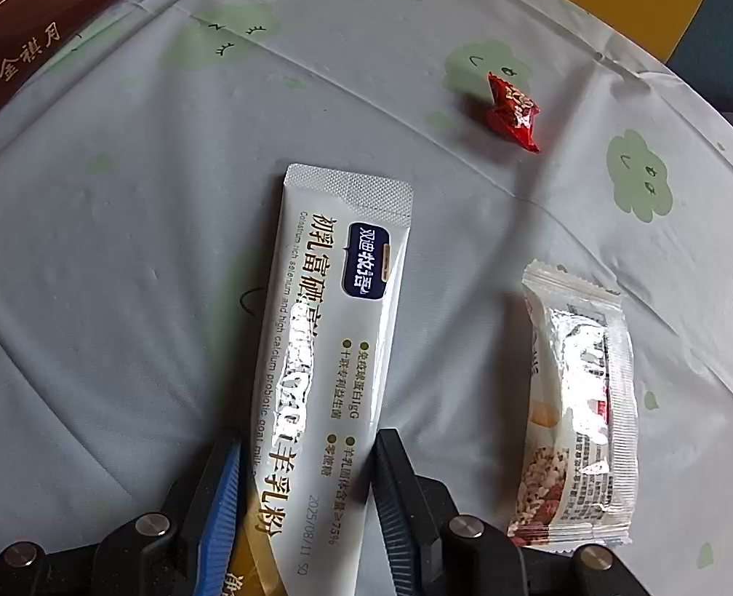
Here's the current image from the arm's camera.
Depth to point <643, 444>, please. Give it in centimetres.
13 centimetres.
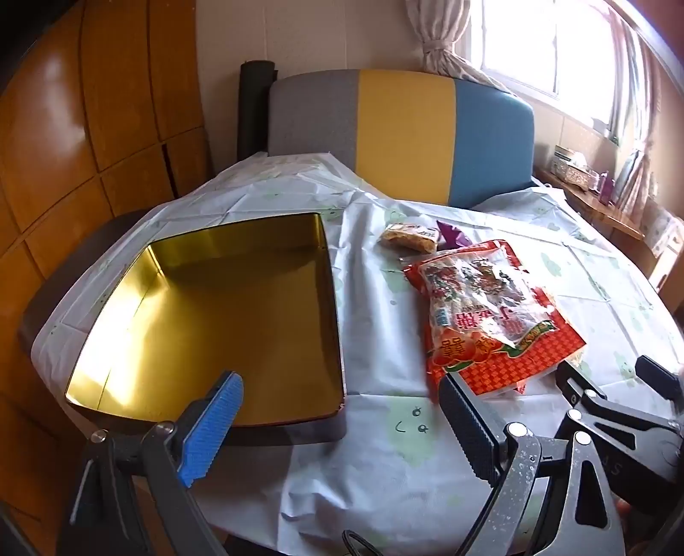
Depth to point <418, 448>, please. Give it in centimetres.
17 centimetres.
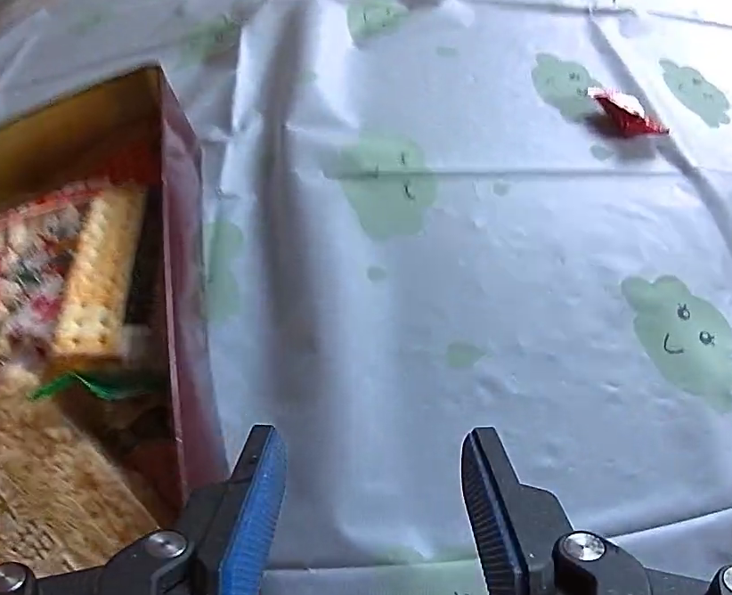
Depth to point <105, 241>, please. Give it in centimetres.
19 centimetres.
